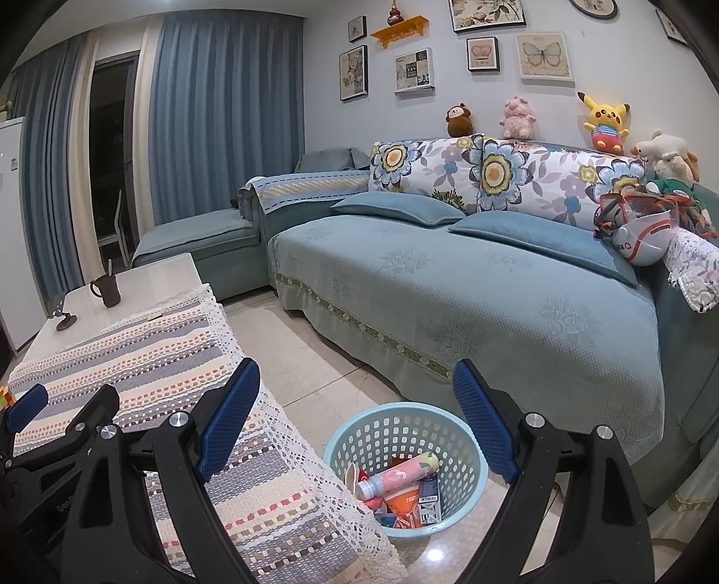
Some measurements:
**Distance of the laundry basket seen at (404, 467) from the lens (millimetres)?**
about 452 mm

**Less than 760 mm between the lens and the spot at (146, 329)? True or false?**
true

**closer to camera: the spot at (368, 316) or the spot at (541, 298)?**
the spot at (541, 298)

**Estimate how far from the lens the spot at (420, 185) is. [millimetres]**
about 1185 mm

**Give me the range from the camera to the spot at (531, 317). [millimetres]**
about 472 mm

